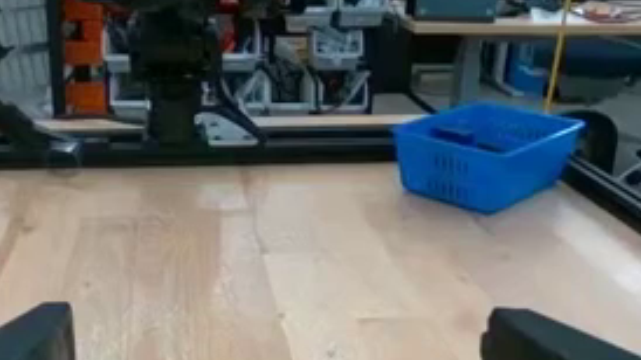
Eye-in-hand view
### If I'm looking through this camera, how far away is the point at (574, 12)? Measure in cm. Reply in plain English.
The camera is 251.8 cm from the point at (574, 12).

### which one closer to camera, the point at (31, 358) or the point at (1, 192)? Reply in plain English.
Closer: the point at (31, 358)

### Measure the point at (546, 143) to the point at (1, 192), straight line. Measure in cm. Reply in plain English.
About 47.9 cm.

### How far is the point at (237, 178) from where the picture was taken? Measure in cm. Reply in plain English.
72.1 cm from the camera.

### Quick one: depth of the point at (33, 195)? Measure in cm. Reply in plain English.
It's roughly 65.2 cm from the lens.

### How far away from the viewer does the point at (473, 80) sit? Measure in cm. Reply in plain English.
I'd say 273.9 cm.

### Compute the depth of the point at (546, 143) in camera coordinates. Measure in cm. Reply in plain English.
About 67.9 cm.

